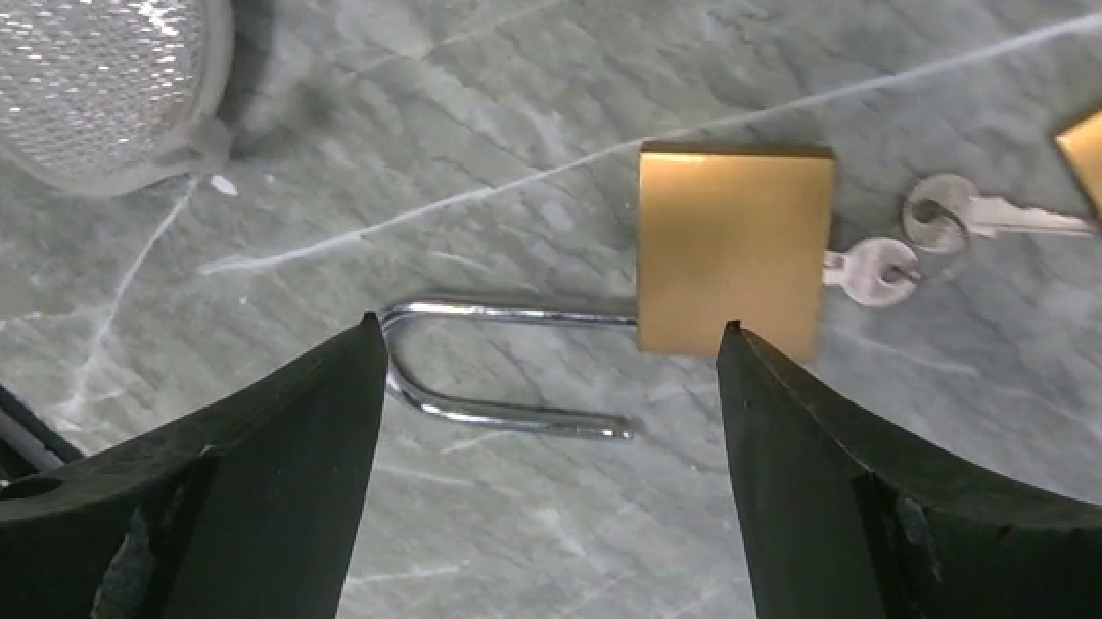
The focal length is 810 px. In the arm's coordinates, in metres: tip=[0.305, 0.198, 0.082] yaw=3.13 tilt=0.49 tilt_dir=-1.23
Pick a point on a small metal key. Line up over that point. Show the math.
Small metal key: pixel (943, 209)
Where the gripper would land: (606, 211)
Offset right in the image ≈ 0.083 m
Offset up in the image ≈ 0.006 m
Image right, in the arm's axes = (cos(yaw), sin(yaw)) = (cos(3.13), sin(3.13)) = (-1.000, 0.012)
Image up, in the arm's axes = (-sin(yaw), cos(yaw)) = (-0.012, -1.000)
Move = offset right · image right + offset up · image up = 0.083 · (-1.000, 0.012) + 0.006 · (-0.012, -1.000) = (-0.083, -0.005) m
New position = tip + move = (0.305, 0.198) + (-0.083, -0.005) = (0.222, 0.193) m
Distance to move = √((-0.083)² + (-0.005)²) = 0.083 m
Lined up to begin with (within 0.02 m)? 0.083 ≥ 0.02, so no
